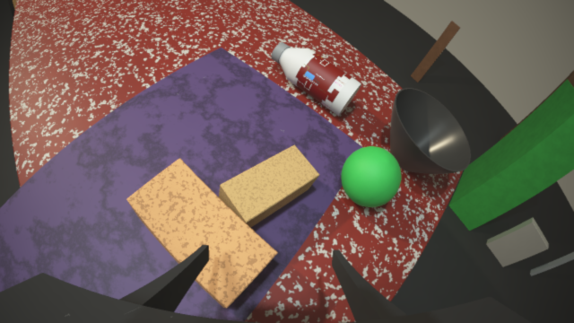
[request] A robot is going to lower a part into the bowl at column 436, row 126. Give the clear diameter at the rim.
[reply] approximately 0.131 m
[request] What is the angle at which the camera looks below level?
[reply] approximately 54°
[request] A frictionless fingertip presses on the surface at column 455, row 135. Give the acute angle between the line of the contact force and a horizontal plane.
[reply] approximately 24°
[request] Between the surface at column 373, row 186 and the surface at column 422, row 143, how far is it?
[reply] approximately 0.179 m
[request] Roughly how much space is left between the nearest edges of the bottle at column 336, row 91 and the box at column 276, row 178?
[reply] approximately 0.102 m
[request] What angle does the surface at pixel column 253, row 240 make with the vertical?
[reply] approximately 90°
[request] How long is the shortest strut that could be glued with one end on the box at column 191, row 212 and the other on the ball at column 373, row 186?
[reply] approximately 0.106 m
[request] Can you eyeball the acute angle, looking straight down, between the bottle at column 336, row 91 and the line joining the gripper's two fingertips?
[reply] approximately 34°
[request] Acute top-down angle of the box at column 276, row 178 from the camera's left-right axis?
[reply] approximately 39°
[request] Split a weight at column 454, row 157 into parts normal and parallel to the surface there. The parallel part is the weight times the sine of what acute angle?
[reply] approximately 63°
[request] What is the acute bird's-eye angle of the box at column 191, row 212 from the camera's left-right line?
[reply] approximately 39°
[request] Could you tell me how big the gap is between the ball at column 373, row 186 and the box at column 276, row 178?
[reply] approximately 0.030 m
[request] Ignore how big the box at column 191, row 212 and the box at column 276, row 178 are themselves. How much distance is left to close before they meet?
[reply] approximately 0.005 m
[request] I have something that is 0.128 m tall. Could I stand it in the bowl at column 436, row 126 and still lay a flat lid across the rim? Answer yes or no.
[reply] no
